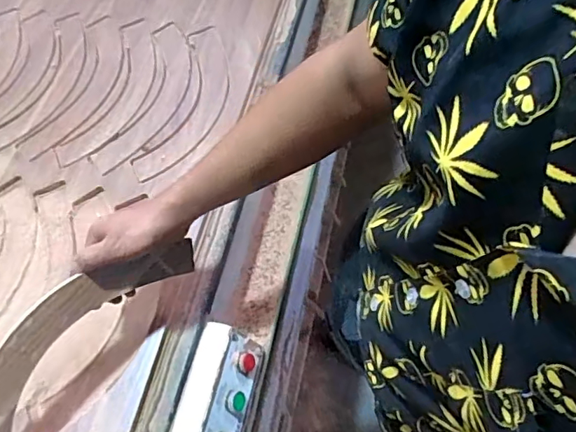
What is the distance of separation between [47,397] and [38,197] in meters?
0.321

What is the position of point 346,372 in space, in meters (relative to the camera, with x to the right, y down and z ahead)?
(0.170, 0.456, 1.498)

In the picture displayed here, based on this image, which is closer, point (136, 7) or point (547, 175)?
point (547, 175)

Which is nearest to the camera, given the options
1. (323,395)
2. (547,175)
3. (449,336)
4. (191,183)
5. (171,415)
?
(547,175)

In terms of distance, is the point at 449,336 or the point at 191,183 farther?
the point at 191,183

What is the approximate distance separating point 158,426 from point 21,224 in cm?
38.9

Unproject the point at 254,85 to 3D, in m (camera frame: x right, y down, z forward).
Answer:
(-0.060, -0.228, 0.912)

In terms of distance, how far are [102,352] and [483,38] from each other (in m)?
0.600

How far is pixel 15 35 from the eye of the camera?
1.026m

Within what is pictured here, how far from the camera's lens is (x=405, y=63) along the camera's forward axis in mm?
348

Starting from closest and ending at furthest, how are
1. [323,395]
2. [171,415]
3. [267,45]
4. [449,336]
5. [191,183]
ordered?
[449,336] < [191,183] < [171,415] < [267,45] < [323,395]

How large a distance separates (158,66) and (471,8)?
2.501 ft

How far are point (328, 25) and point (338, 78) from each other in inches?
29.60

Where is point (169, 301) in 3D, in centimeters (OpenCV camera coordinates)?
(-16.4, 11.8, 70.5)

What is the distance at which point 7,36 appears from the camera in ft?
3.381

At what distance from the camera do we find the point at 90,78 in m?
0.937

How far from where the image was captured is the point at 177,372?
0.673 meters

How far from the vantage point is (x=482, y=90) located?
271mm

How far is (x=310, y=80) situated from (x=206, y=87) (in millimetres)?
428

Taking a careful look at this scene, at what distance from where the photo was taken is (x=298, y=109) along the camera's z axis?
0.537 meters

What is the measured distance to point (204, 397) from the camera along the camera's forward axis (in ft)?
2.192

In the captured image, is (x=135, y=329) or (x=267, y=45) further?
(x=267, y=45)

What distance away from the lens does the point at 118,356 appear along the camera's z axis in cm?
66.8
